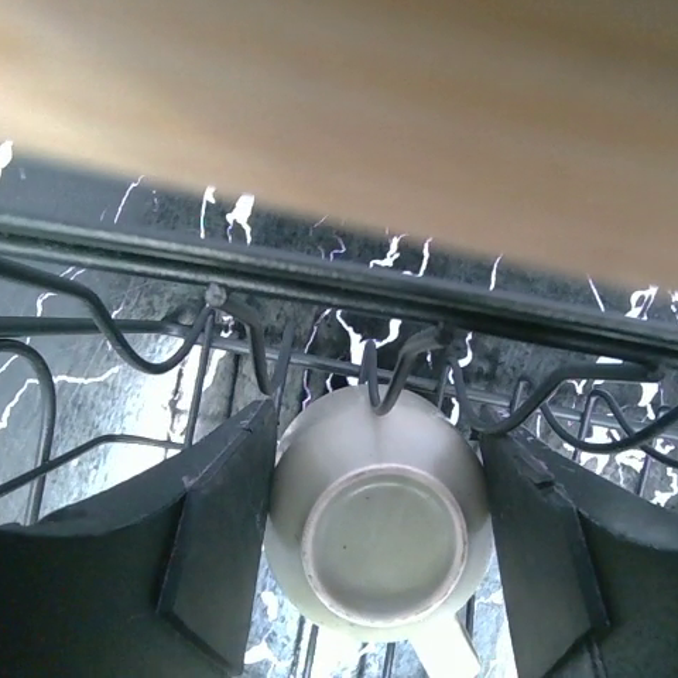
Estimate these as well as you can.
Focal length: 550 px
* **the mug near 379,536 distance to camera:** 11.8 centimetres.
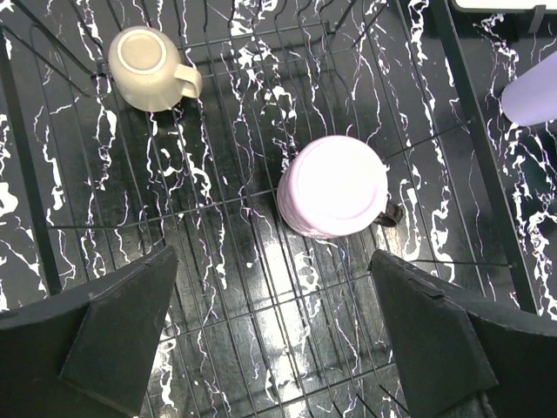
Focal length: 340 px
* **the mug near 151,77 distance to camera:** 29.2 centimetres.
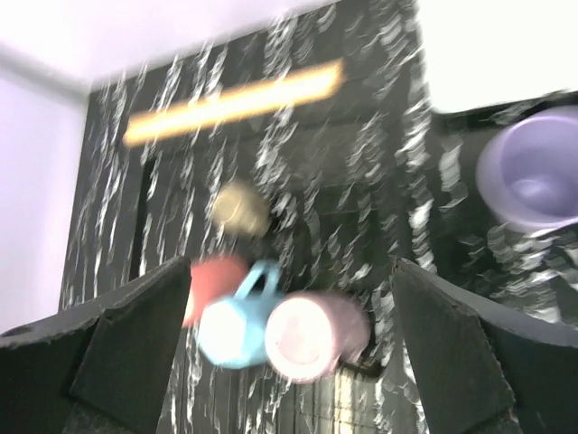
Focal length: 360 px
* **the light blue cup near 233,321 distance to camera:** 36.7 centimetres.
